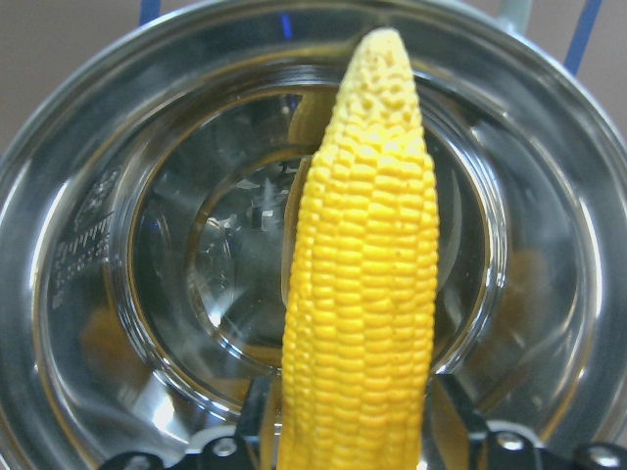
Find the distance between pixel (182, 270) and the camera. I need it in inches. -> I'd estimate 9in.
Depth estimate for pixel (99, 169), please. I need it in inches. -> Depth: 6in.
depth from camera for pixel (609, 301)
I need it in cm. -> Depth: 17cm.
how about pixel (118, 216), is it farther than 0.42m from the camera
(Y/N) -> N.
